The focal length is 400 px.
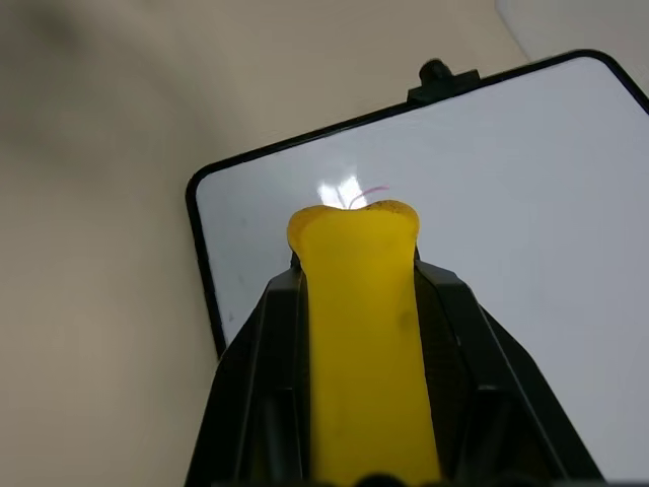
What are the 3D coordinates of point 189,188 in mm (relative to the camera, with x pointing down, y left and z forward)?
(-23, 55, 170)

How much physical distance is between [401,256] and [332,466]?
0.155 feet

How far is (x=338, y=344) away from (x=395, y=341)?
0.012 m

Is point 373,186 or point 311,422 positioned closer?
point 311,422

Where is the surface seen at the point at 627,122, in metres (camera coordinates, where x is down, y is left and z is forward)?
(-0.050, -0.129, 0.165)

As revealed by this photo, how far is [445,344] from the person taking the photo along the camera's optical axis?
0.231 feet

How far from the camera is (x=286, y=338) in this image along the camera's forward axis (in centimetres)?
7.2

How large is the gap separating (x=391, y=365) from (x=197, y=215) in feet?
0.363

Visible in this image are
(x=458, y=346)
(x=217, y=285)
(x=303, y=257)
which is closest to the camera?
(x=458, y=346)

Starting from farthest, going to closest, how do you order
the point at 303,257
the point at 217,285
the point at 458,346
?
the point at 217,285, the point at 303,257, the point at 458,346

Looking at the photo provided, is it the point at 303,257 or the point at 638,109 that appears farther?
the point at 638,109

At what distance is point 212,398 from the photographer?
0.205 ft

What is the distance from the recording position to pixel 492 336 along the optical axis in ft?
0.224

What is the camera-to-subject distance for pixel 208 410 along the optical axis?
61 millimetres

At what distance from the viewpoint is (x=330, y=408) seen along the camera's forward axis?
79mm

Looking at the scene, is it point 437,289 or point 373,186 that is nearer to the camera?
point 437,289

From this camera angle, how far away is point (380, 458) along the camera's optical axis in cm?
7.5

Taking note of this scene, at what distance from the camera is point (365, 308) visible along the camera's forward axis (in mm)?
87

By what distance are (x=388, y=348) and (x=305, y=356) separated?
0.018 m

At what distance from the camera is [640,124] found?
0.164 meters

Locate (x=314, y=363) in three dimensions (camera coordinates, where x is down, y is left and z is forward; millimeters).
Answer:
(25, 1, 82)

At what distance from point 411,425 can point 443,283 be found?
0.029m
